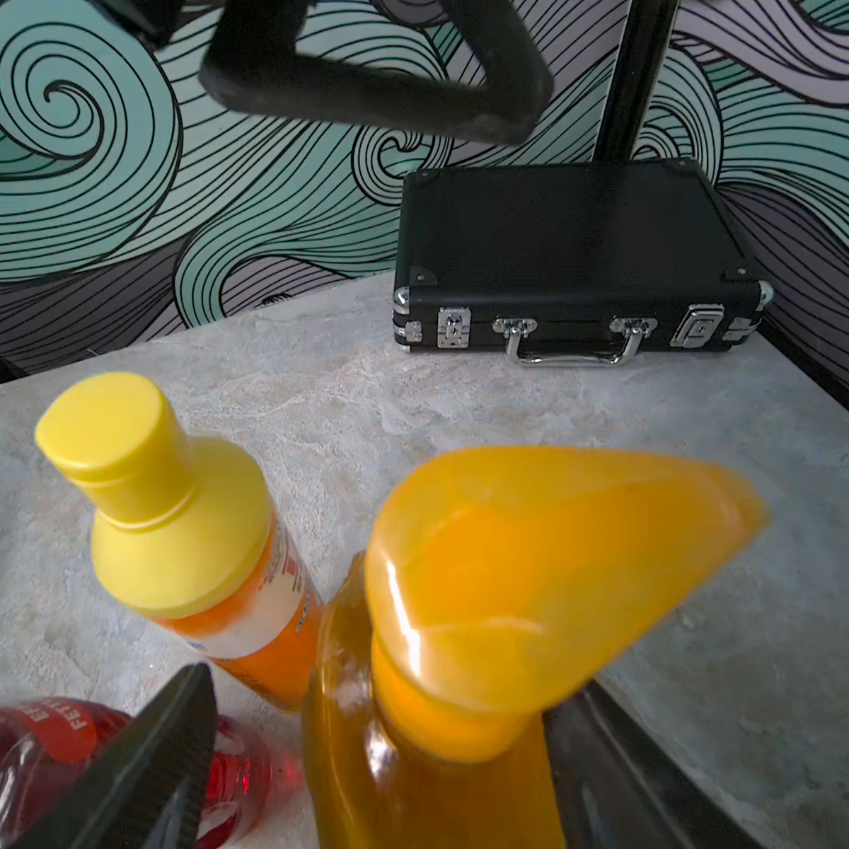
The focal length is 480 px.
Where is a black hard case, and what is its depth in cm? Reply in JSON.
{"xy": [565, 245], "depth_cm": 42.5}
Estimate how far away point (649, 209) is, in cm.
44.2
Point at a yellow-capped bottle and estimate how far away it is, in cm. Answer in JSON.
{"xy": [197, 561], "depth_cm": 12.8}
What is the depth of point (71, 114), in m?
0.397
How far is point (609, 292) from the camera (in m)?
0.388
